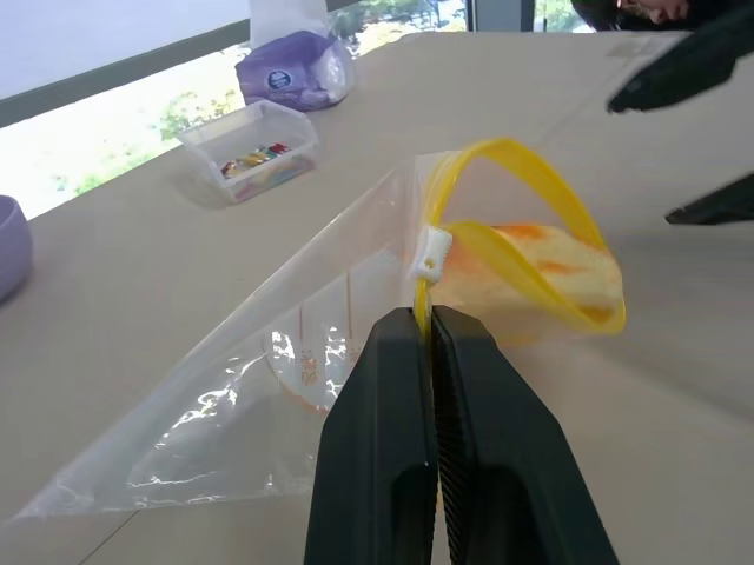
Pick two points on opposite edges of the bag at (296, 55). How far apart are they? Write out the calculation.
Real size: about 11.2 cm
Opposite edges: (247, 55), (350, 55)
Size in pixels = 350 - 247 = 103 px
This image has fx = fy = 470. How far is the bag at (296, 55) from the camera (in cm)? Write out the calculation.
Depth = focal length * real size / size in pixels = 470 * 11.2 / 103 = 51.1 cm
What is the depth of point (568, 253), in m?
0.137
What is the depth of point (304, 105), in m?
0.504
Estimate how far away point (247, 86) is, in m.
0.507
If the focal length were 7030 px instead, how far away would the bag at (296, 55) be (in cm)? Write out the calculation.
Depth = focal length * real size / size in pixels = 7030 * 11.2 / 103 = 764.4 cm
